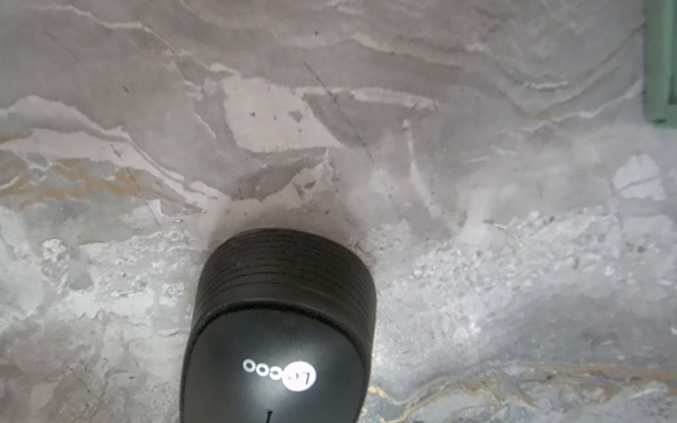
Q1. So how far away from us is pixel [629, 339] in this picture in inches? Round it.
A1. 6

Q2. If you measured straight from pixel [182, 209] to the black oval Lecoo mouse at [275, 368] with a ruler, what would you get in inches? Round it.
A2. 2

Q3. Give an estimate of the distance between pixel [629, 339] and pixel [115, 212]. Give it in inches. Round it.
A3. 7

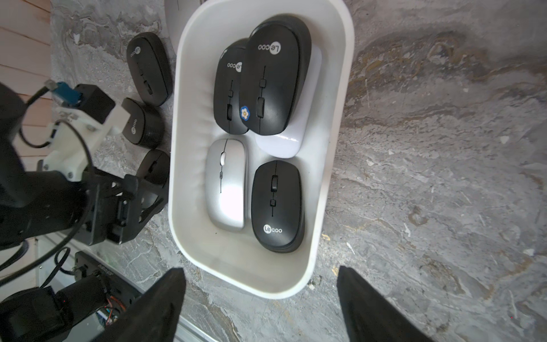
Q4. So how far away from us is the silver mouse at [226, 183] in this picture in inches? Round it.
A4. 9

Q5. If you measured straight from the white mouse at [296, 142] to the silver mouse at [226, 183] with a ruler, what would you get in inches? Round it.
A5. 4

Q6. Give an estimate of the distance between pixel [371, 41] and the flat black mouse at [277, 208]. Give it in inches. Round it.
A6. 7

